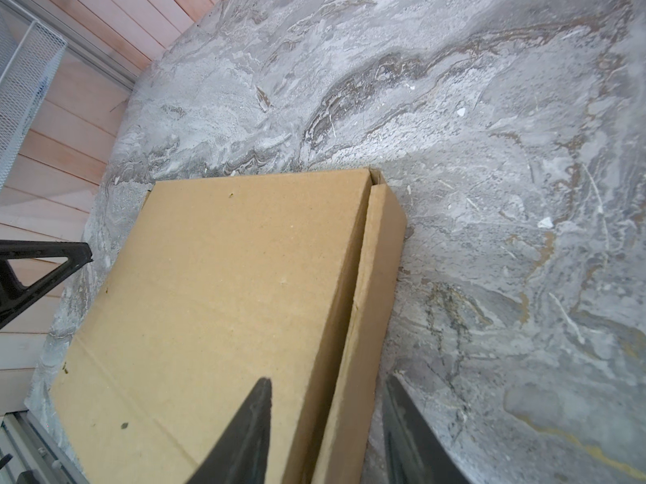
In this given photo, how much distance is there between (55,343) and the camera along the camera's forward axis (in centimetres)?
48.8

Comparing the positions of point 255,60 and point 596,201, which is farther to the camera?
point 255,60

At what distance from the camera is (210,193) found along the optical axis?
232 millimetres

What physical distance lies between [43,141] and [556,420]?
34.95 inches

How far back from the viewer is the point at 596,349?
11.8 centimetres

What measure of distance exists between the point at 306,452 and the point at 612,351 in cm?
13.9

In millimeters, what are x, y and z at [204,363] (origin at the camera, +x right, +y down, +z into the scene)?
(-72, 69, 167)

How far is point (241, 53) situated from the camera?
0.384 metres

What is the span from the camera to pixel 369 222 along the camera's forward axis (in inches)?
5.65

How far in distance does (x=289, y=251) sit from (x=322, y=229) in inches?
0.95

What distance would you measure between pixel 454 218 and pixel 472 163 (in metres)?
0.034

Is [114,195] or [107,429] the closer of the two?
[107,429]

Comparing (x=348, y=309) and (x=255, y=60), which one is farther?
(x=255, y=60)

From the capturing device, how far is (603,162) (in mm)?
132

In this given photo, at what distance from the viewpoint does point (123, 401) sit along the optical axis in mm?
197

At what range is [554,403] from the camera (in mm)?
121

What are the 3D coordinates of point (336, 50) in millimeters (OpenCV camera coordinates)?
(13, -181, 270)
